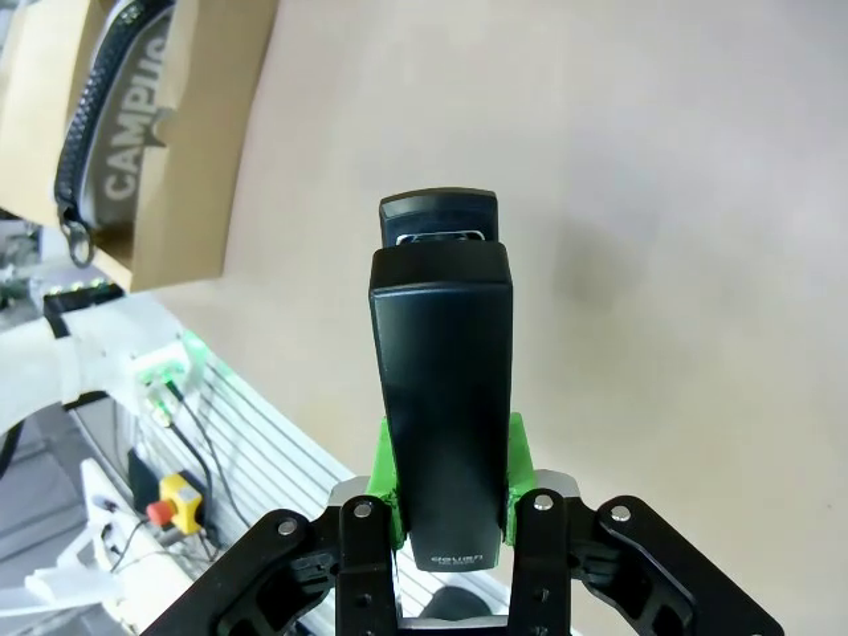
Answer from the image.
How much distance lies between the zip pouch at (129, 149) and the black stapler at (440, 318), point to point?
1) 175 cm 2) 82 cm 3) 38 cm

3

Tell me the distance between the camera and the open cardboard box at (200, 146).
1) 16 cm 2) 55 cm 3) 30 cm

3

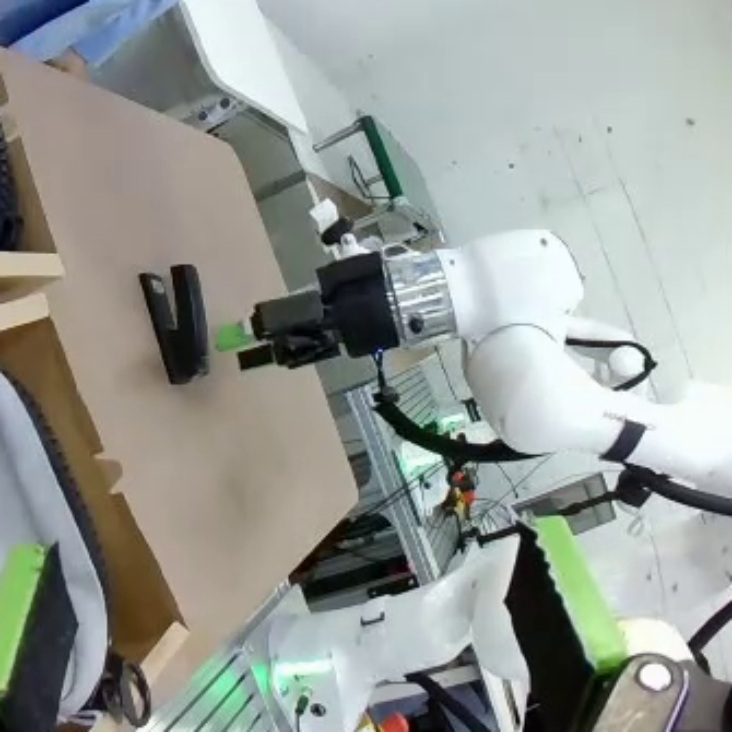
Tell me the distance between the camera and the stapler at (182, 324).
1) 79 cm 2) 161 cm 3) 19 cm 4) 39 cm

1

